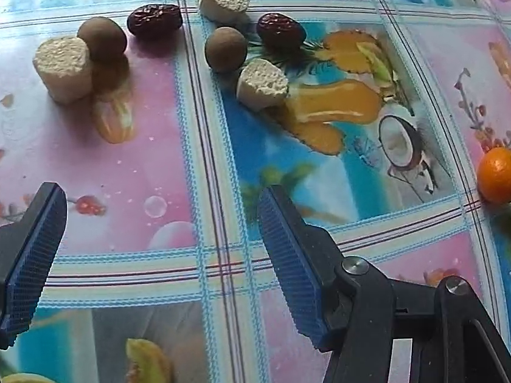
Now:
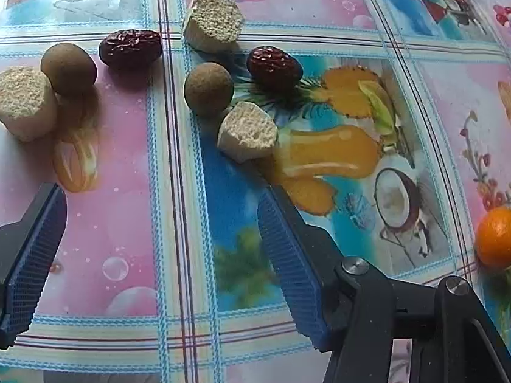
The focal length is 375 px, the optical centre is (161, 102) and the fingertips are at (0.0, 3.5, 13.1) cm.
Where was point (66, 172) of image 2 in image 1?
[105, 126]
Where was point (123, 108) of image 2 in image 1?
[152, 70]
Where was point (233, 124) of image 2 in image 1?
[249, 76]
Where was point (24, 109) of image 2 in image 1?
[68, 69]
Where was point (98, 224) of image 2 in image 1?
[137, 169]
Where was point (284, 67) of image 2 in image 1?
[290, 29]
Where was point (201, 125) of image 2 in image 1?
[221, 82]
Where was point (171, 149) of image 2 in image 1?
[197, 102]
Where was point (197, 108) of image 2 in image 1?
[217, 67]
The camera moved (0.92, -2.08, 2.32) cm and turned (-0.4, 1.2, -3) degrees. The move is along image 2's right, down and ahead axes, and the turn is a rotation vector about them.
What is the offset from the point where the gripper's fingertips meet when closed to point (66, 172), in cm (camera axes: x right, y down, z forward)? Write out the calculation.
In image 1: (105, 126)
Lens distortion: small
Corrected for the turn = (105, 126) rotated by (0.4, -1.2, 3) degrees = (96, 120)
Parallax in y = 120 - 172 = -52 px
Pixels from centre = 120 - 102 = 18 px
Depth = (focal length · move down - pixels from centre · move ahead) / parallax = (375 · (-2.08) - 18 · 2.32) / (-52) = (-780 - 41.76) / (-52) = -821.76 / (-52) = 15.8 cm
Right of the camera = (x - centre x) · depth / focal length = (66 - 161) · 15.8 / 375 = -4.0 cm
Down from the camera = (y - centre y) · depth / focal length = (172 - 102) · 15.8 / 375 = 2.9 cm
Offset = (right, down, depth) - fingertips = (-4.0, 2.9, 15.8) - (0.0, 3.5, 13.1) = (-4.0, -0.6, 2.7) cm
Between the fingers? no
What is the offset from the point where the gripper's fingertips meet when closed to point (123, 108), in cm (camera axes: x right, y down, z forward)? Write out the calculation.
In image 1: (152, 70)
Lens distortion: small
Corrected for the turn = (152, 70) rotated by (0.4, -1.2, 3) degrees = (146, 67)
Parallax in y = 67 - 108 = -41 px
Pixels from centre = 67 - 102 = -35 px
Depth = (focal length · move down - pixels from centre · move ahead) / parallax = (375 · (-2.08) - (-35) · 2.32) / (-41) = (-780 - (-81.2)) / (-41) = -698.8 / (-41) = 17.0 cm
Right of the camera = (x - centre x) · depth / focal length = (123 - 161) · 17.0 / 375 = -1.7 cm
Down from the camera = (y - centre y) · depth / focal length = (108 - 102) · 17.0 / 375 = 0.3 cm
Offset = (right, down, depth) - fingertips = (-1.7, 0.3, 17.0) - (0.0, 3.5, 13.1) = (-1.7, -3.2, 3.9) cm
Between the fingers? no
